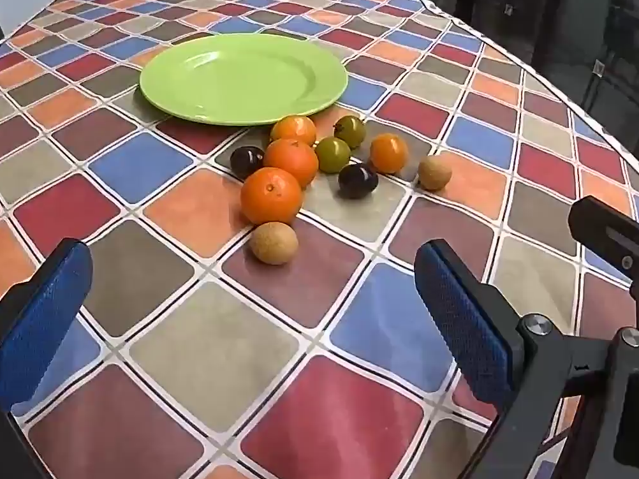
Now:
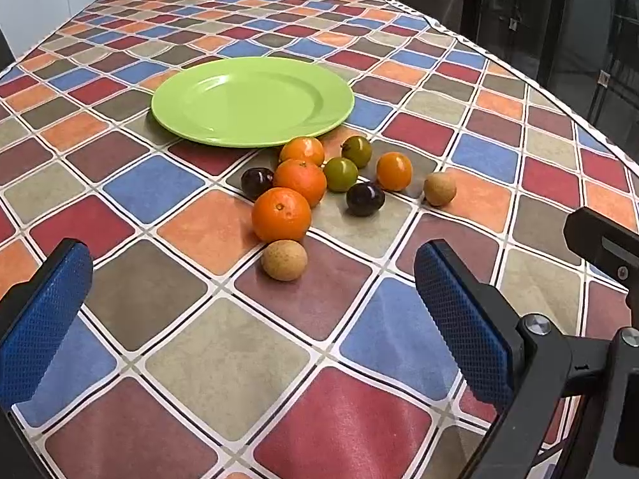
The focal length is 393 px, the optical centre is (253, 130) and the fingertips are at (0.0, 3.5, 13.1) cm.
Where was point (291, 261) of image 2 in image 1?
[280, 245]
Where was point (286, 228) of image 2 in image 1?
[275, 209]
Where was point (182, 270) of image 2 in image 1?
[169, 253]
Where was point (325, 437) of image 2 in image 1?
[315, 430]
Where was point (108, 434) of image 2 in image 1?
[93, 423]
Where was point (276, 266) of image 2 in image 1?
[265, 249]
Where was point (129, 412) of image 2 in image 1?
[114, 401]
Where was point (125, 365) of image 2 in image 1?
[109, 352]
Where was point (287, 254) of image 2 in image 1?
[277, 236]
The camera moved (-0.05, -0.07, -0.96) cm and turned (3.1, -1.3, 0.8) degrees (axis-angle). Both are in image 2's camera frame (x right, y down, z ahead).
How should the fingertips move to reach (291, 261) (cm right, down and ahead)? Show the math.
Same point in image 1: (280, 245)
Lens distortion: small
Corrected for the turn = (280, 245) rotated by (-3.1, 1.3, -0.8) degrees = (291, 268)
Shift in y = 268 - 261 = 7 px, too small to triangulate
Depth by eye ≈ 22.8 cm
Right of the camera ≈ 2.3 cm
Down from the camera ≈ 7.9 cm
From the fingertips = (right, down, depth) - fingertips = (2.3, 7.9, 22.8) - (0.0, 3.5, 13.1) = (2.3, 4.4, 9.7) cm
Would the fingertips close on that exact spot? no
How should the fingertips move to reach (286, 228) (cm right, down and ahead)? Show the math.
Same point in image 1: (275, 209)
Lens distortion: small
Corrected for the turn = (275, 209) rotated by (-3.1, 1.3, -0.8) degrees = (286, 231)
Shift in y = 231 - 228 = 3 px, too small to triangulate
Depth by eye ≈ 24.7 cm
Right of the camera = (x - centre x) * depth / focal length = (286 - 253) * 24.7 / 393 = 2.1 cm
Down from the camera = (y - centre y) * depth / focal length = (228 - 130) * 24.7 / 393 = 6.2 cm
From the fingertips = (right, down, depth) - fingertips = (2.1, 6.2, 24.7) - (0.0, 3.5, 13.1) = (2.1, 2.7, 11.6) cm
Would the fingertips close on that exact spot? no
